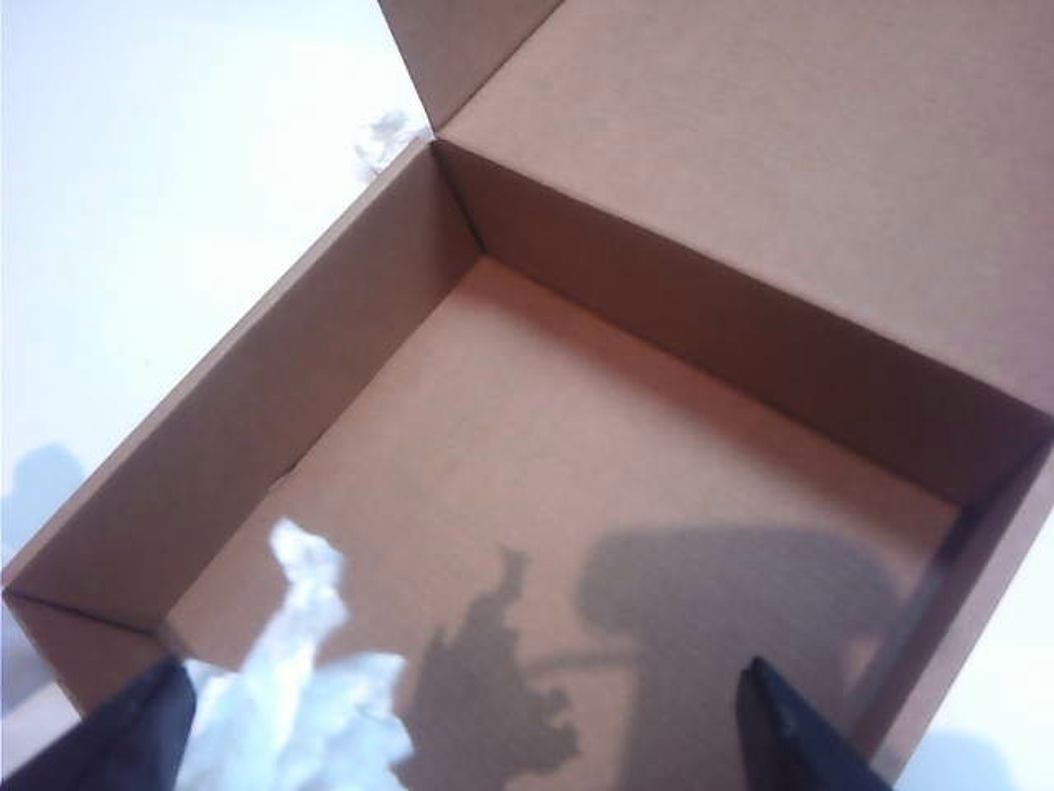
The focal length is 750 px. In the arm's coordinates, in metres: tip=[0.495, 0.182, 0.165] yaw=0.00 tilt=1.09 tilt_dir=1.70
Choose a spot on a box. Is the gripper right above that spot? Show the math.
Box: at (656, 386)
Where the gripper would land: (612, 765)
Offset right in the picture ≈ 0.018 m
Offset up in the picture ≈ 0.114 m
Picture right, in the arm's axes = (cos(yaw), sin(yaw)) = (cos(0.00), sin(0.00)) = (1.000, 0.000)
Picture up, in the arm's axes = (-sin(yaw), cos(yaw)) = (0.000, 1.000)
Move = offset right × picture right + offset up × picture up = 0.018 × (1.000, 0.000) + 0.114 × (0.000, 1.000) = (0.018, 0.114) m
Goal = tip + move = (0.495, 0.182) + (0.018, 0.114) = (0.513, 0.296) m
Length of the move = √(0.018² + 0.114²) = 0.115 m
Lined up (within 0.02 m)? 0.115 ≥ 0.02, so no
